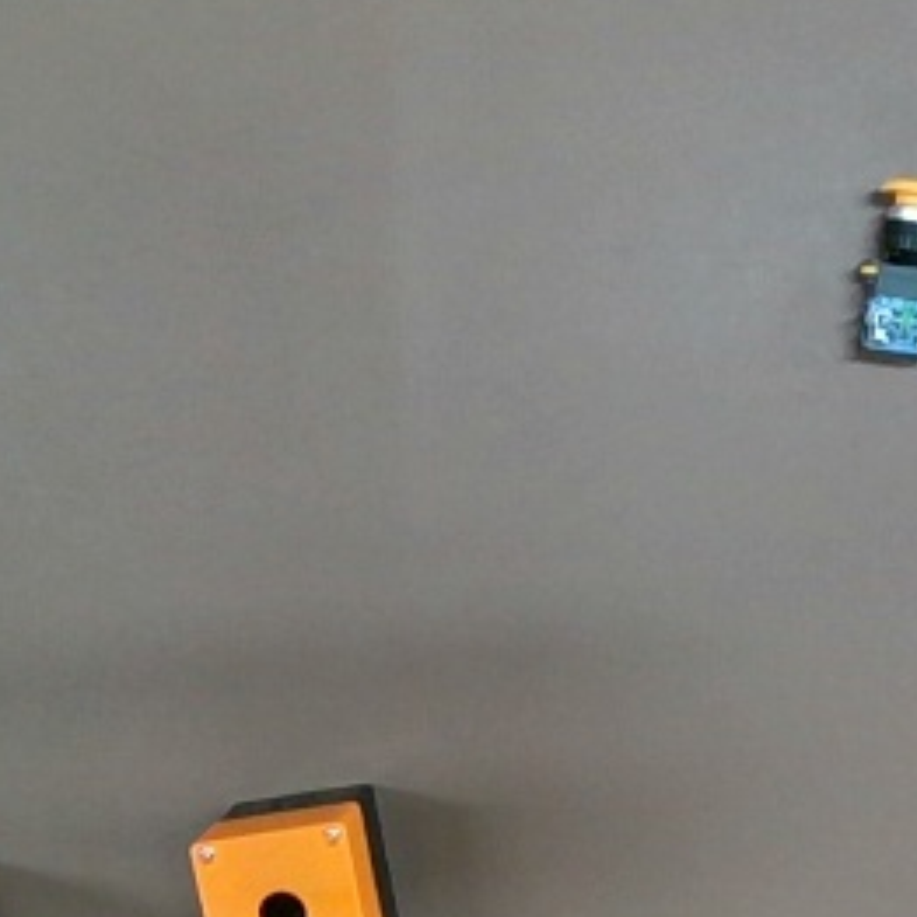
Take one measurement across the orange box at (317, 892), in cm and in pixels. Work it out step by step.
True size ≈ 8.5 cm
Edge pixels: (204, 913), (390, 879)
Size in the image = sqrt((390 - 204)^2 + (913 - 879)^2) = 189 px
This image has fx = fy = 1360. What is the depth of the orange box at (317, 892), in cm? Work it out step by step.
Distance = focal length * true size / size in the image = 1360 * 8.5 / 189 = 61.2 cm
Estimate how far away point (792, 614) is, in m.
0.650
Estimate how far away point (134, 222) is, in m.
0.631
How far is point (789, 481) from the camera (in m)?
0.641
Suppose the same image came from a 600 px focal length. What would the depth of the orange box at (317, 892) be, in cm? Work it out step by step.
Distance = focal length * true size / size in the image = 600 * 8.5 / 189 = 27.0 cm
